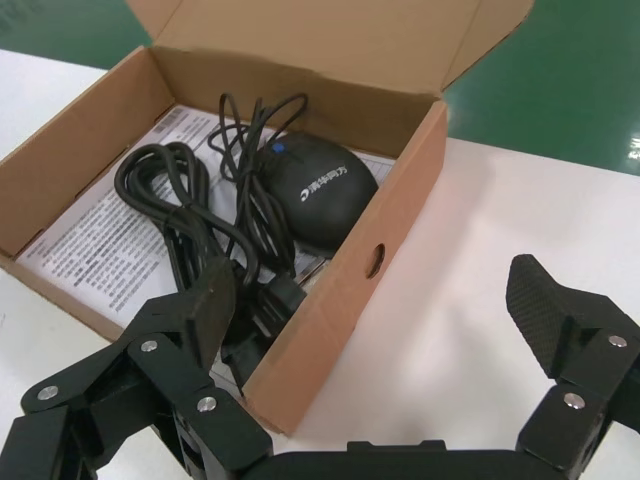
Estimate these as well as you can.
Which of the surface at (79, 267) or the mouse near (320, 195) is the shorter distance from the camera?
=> Looks like the mouse near (320, 195).
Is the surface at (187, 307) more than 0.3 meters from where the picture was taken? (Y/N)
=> N
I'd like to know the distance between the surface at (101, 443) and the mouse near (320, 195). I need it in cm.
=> approx 15.8 centimeters
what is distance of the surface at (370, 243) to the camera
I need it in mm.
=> The surface at (370, 243) sits about 197 millimeters away.
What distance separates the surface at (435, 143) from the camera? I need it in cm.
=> 22.4 centimeters.
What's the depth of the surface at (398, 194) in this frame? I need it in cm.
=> Roughly 20.3 centimeters from the viewpoint.
